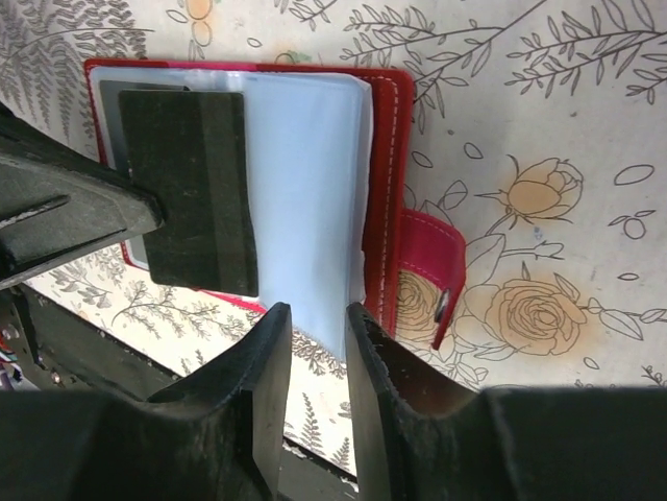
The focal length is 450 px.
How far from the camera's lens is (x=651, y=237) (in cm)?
11.5

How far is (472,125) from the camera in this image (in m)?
0.128

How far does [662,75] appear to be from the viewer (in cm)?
10.3

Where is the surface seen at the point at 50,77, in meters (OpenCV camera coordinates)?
(-0.146, -0.089, 0.227)

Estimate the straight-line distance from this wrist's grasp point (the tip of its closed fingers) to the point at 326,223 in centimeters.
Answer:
2.9

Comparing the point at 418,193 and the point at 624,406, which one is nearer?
the point at 624,406

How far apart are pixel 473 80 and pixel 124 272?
0.217 metres

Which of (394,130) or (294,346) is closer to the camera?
(394,130)

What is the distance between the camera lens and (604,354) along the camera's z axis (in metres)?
0.132

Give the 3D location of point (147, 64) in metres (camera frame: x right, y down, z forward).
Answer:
(-0.077, -0.077, 0.183)

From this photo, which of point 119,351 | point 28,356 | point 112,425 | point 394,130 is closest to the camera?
point 112,425

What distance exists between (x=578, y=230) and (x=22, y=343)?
42.6 cm

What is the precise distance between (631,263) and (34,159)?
0.205m

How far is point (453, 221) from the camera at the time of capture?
14.2cm

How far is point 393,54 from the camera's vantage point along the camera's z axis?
132 mm

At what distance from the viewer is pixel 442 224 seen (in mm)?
143

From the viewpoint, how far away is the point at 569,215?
0.123m

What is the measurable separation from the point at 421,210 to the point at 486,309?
3.8 cm

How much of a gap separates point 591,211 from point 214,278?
0.468 feet

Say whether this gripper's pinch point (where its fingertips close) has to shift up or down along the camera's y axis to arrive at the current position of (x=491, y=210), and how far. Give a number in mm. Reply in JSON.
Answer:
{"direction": "up", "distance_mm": 32}

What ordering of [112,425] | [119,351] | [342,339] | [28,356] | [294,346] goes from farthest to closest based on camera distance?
[28,356] → [119,351] → [294,346] → [342,339] → [112,425]

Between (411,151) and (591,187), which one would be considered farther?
(411,151)

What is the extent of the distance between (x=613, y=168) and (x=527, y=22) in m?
0.042

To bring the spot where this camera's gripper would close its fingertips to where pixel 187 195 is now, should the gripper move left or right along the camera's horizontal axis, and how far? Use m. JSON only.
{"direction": "left", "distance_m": 0.054}

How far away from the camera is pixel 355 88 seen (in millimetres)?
127

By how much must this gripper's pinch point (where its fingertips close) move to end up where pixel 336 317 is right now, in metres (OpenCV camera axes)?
(0.006, 0.004, 0.013)

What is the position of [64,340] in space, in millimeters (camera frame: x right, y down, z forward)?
(-211, 71, 344)
